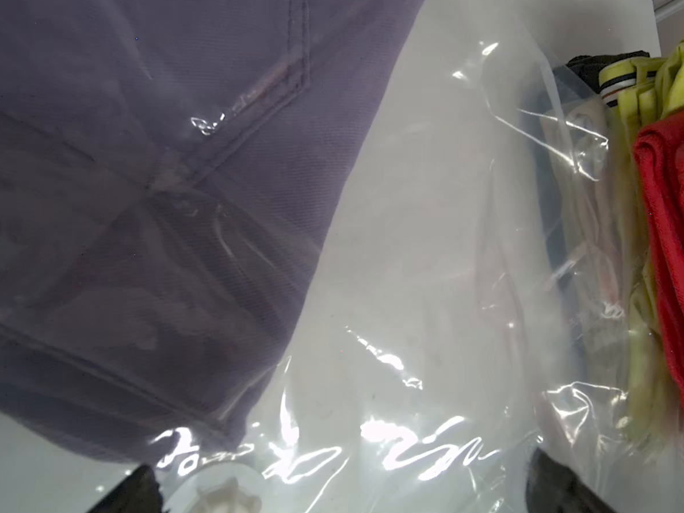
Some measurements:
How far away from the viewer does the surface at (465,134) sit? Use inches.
11.9 in
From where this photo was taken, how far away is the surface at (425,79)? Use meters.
0.284 m
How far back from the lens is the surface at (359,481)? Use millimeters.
216 mm
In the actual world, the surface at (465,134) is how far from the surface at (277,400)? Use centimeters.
23.0 cm
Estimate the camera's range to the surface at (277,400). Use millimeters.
197 mm
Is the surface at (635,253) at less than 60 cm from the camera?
yes
